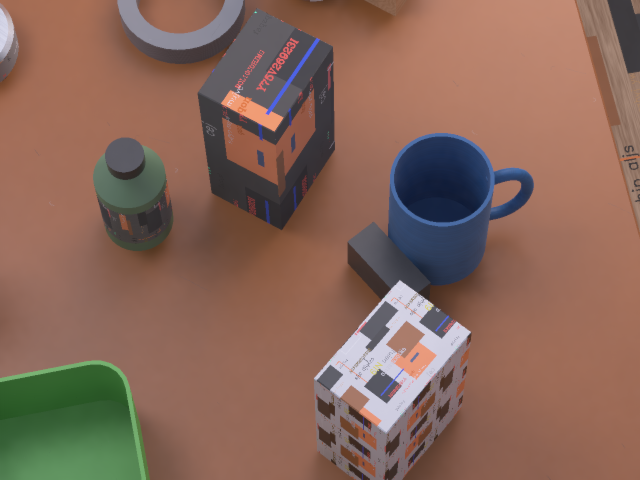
the box seen at (391, 387) depth (from camera): 4.7 ft
camera-to-block seen at (383, 263) distance: 5.2 ft
distance from the box seen at (391, 387) to the block seen at (383, 263): 0.6 ft
